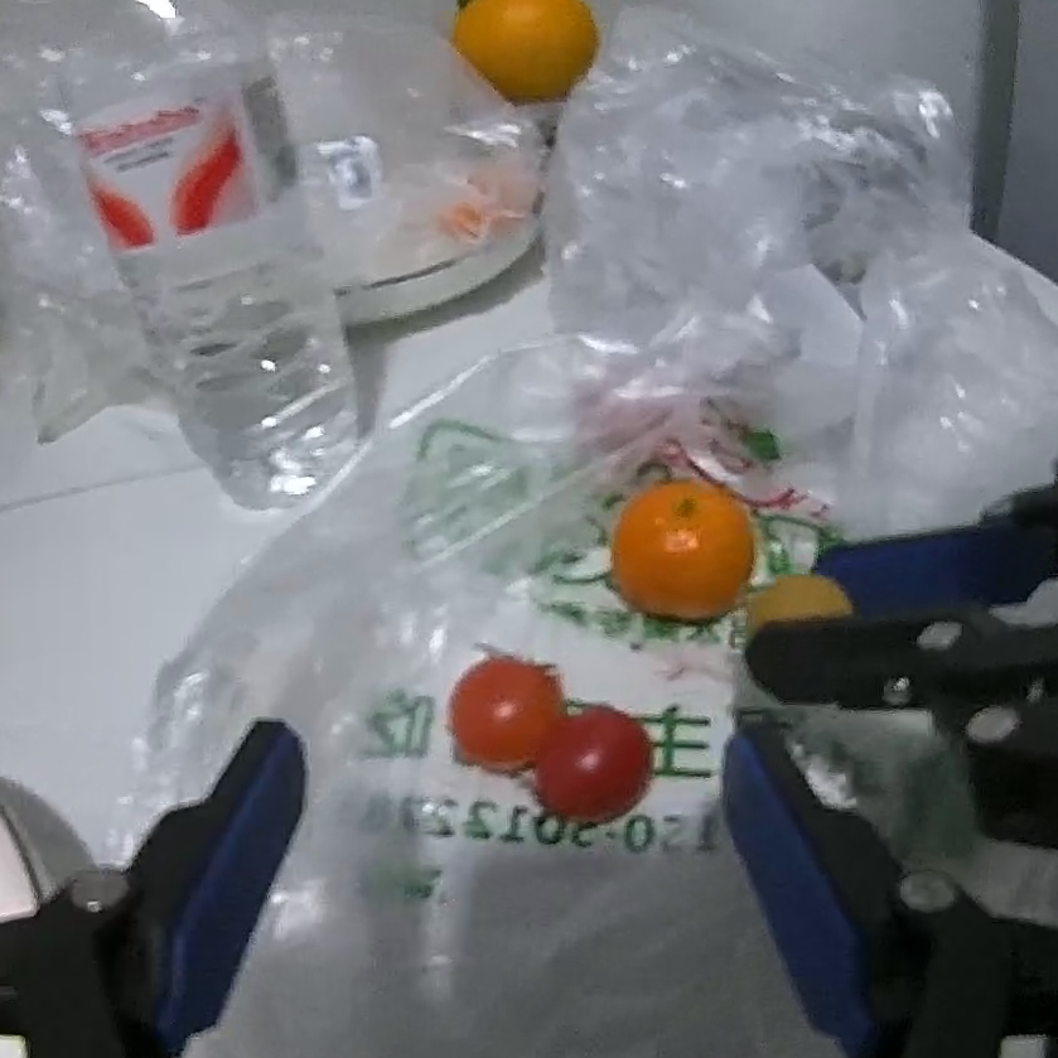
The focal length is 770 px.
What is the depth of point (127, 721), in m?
0.22
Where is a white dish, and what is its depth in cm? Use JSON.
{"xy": [439, 284], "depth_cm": 33.8}
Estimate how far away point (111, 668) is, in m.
0.23
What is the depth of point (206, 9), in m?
0.17
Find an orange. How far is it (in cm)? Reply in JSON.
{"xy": [523, 34], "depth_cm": 40.9}
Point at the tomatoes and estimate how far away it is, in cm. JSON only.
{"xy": [552, 738], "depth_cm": 17.4}
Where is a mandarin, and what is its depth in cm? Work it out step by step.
Location: (685, 549)
Edge pixels: (611, 541), (755, 559)
Apparent span = sqrt((755 - 611)**2 + (559 - 541)**2) = 145 px
Physical span ~ 4.0 cm
Distance from the camera = focal length * physical span / apparent span = 770 * 4.0 / 145 = 21.2 cm
